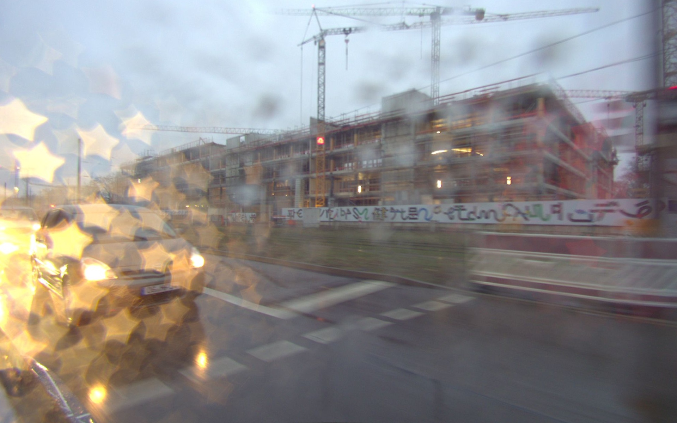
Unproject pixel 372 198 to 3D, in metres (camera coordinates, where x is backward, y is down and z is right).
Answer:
(-53.18, -1.69, 6.00)

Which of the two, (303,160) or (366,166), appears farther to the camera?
(303,160)

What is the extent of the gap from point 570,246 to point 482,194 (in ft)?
129

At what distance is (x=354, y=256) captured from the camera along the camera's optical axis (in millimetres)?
10920

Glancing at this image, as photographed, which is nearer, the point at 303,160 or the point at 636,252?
the point at 636,252

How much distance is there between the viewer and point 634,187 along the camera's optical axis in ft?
16.8

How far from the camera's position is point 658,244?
4901mm

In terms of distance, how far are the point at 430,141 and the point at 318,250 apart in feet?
132

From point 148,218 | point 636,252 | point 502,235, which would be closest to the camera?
point 636,252

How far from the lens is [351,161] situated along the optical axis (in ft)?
184

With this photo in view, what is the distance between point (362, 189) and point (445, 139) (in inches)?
604

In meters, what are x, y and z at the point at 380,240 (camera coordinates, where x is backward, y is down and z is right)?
(-20.30, 1.71, 2.76)

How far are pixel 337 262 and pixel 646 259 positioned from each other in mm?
6293

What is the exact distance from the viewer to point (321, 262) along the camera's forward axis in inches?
374

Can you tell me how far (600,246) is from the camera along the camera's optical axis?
5235mm

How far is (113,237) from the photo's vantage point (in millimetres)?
6750

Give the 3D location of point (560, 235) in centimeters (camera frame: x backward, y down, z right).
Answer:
(-558, 38, 361)

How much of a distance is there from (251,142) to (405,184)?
40.9m

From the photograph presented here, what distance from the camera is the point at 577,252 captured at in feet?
17.9

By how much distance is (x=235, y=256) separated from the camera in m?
11.4

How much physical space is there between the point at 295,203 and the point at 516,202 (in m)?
41.5

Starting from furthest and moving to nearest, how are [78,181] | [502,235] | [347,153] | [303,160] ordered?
[303,160]
[347,153]
[78,181]
[502,235]

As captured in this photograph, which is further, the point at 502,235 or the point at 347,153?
the point at 347,153
